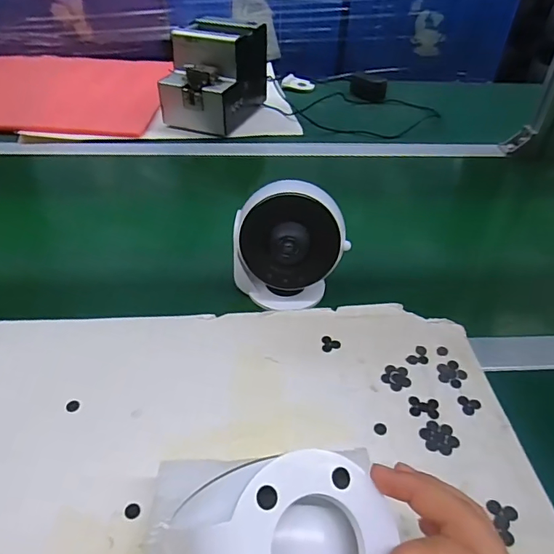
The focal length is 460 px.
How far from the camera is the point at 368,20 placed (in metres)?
1.106

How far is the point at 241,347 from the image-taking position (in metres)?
0.438

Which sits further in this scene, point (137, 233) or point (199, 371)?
point (137, 233)

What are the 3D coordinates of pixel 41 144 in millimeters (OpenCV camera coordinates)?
(-401, -226, 782)

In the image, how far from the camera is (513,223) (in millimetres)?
875

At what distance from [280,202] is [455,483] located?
0.272 meters

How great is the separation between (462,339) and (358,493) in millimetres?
275

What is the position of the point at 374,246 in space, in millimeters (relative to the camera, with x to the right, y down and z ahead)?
(305, -95, 1441)

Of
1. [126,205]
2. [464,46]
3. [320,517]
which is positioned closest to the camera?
[320,517]

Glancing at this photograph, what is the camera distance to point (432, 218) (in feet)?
4.174

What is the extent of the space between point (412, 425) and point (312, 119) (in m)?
0.604

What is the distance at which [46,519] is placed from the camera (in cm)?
32.4

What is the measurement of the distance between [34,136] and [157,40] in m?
0.463

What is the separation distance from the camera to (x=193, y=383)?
1.323 feet

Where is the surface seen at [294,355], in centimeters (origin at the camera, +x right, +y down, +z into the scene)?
(1.6, 7.4, 43.6)

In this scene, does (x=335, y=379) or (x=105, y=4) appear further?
(x=105, y=4)

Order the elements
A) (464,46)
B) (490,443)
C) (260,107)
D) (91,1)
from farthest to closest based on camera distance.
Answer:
(464,46)
(91,1)
(260,107)
(490,443)

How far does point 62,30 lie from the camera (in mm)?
1039

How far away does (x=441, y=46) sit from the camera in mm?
1143

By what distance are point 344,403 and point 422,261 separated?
0.996 metres

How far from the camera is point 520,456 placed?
36.4cm

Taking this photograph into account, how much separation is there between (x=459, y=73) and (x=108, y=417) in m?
1.188

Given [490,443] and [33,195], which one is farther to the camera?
[33,195]
